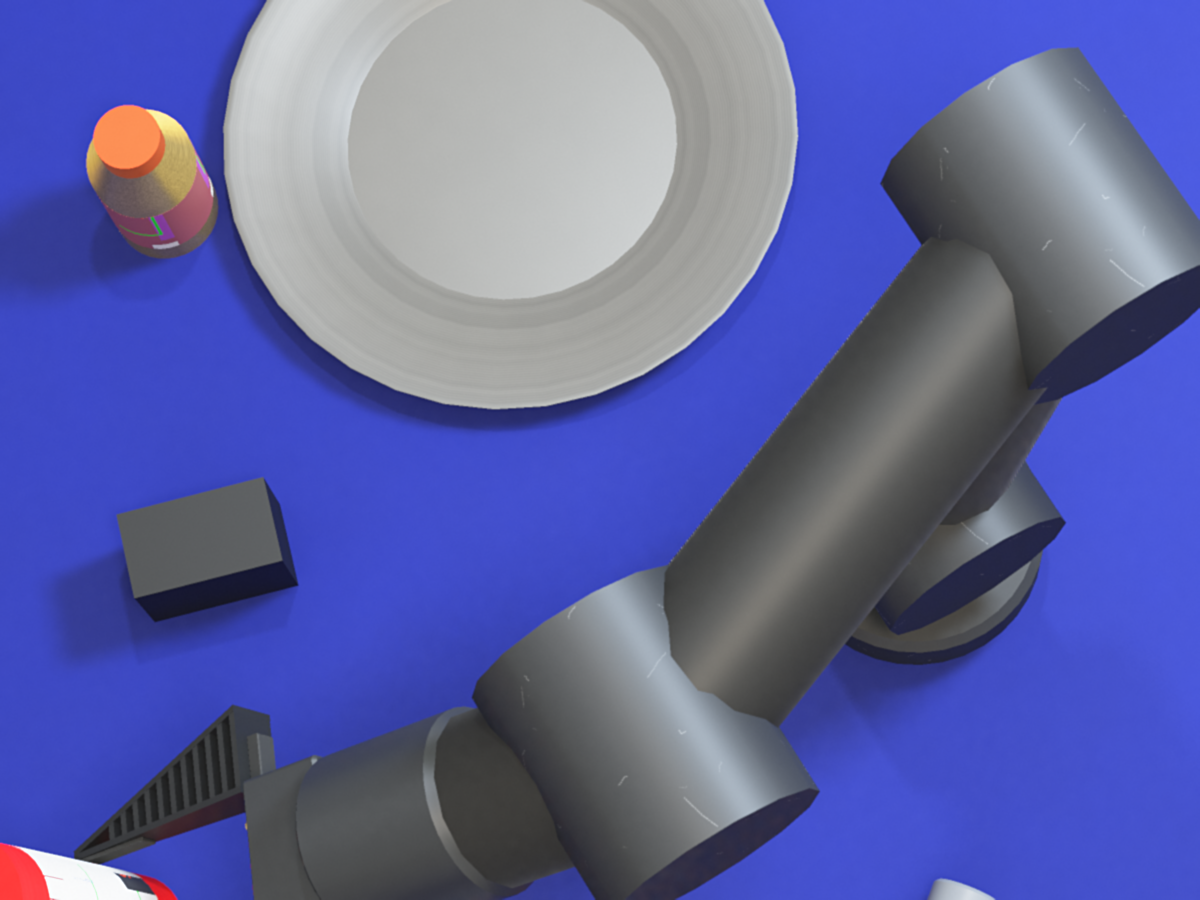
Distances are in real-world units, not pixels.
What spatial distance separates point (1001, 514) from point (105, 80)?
506 millimetres

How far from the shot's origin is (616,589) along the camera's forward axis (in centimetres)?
129.3

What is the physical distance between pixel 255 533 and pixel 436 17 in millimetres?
276

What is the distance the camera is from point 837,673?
5.427ft

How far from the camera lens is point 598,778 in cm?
127.8

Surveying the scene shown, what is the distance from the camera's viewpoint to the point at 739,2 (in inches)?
67.89

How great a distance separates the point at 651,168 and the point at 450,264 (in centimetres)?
10.4

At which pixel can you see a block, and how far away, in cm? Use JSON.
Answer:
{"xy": [207, 550], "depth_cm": 163.7}

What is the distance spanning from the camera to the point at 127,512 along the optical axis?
1.645 m

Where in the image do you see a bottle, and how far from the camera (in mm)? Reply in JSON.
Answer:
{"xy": [151, 182], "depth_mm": 1651}

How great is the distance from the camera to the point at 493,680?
1.301m

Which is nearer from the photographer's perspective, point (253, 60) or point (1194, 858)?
point (1194, 858)

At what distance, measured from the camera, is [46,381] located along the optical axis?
171.6 cm

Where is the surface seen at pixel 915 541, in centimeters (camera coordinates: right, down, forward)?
(11.2, 3.2, 130.7)

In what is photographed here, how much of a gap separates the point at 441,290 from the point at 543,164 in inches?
3.04

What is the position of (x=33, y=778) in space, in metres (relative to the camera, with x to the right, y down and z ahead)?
(-0.256, 0.149, 1.666)

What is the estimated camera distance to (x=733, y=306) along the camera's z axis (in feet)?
5.586
